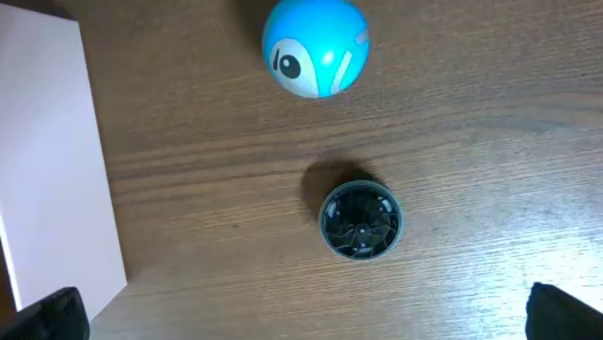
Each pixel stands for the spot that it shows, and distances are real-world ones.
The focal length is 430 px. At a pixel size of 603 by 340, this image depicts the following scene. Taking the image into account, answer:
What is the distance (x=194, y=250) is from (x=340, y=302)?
0.110 m

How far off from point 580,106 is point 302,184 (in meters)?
0.185

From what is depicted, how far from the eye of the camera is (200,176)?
0.297m

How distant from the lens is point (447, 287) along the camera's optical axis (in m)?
0.303

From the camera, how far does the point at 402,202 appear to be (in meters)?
0.292

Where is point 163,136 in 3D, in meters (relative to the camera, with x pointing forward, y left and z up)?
(0.292, 0.094, 0.023)

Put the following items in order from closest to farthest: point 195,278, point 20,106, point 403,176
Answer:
1. point 20,106
2. point 403,176
3. point 195,278

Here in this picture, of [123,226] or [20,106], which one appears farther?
[123,226]

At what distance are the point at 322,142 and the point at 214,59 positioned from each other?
8.9 cm

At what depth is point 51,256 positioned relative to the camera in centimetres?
23.3

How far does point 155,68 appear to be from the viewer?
11.15 inches

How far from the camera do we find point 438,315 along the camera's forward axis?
0.308m

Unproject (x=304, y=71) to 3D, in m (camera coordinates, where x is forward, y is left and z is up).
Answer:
(0.225, -0.002, 0.052)

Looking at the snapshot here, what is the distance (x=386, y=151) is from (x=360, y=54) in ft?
0.255

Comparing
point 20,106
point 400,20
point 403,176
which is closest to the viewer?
point 20,106

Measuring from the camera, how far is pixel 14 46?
21.9cm

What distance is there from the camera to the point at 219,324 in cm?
31.9

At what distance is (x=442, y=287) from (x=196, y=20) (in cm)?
24.4

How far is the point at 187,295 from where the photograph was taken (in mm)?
316

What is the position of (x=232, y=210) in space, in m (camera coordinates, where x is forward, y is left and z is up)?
(0.300, 0.048, -0.027)

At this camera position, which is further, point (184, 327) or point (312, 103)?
point (184, 327)

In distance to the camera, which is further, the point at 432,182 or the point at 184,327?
the point at 184,327

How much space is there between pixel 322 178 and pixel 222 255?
0.296ft
